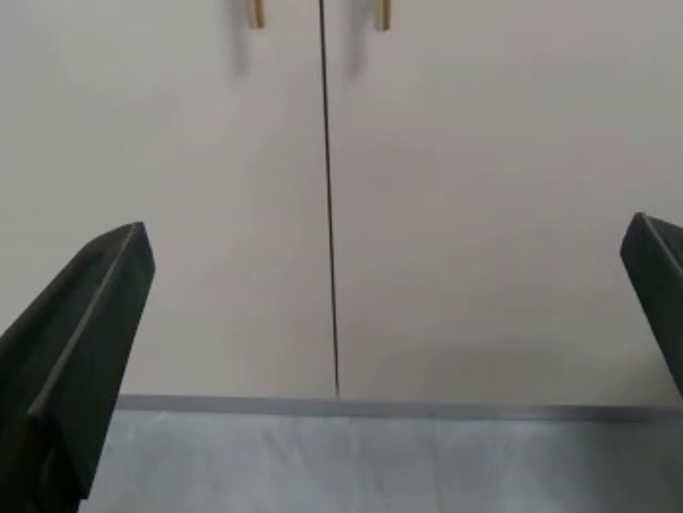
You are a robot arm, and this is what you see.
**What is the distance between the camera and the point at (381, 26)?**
15.8 inches, roughly.

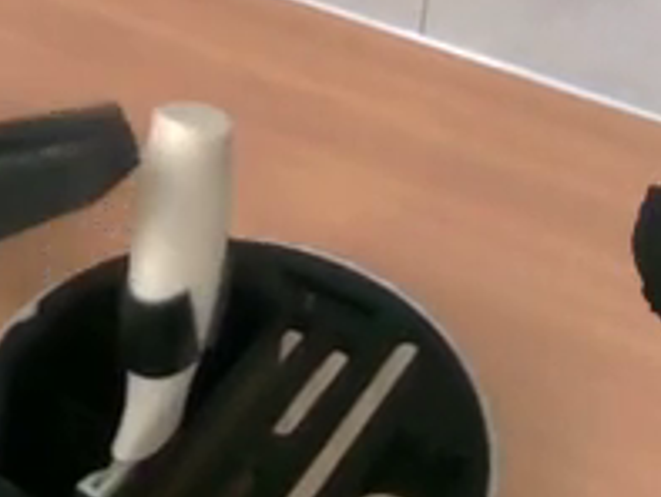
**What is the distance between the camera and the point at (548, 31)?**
28.6 inches, roughly.

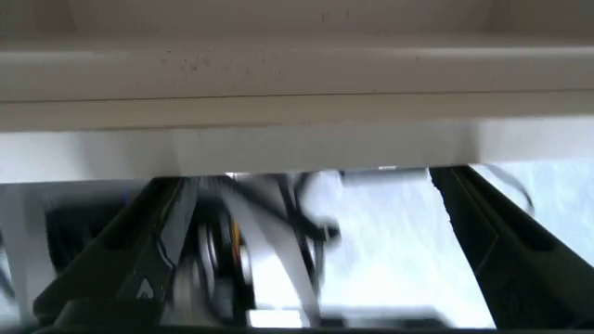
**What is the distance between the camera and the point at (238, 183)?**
17.3 inches, roughly.

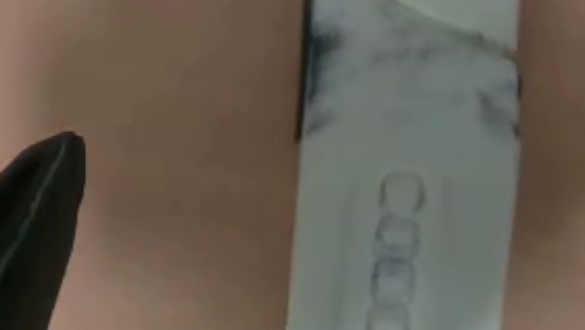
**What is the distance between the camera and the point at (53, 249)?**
4.4 inches, roughly.

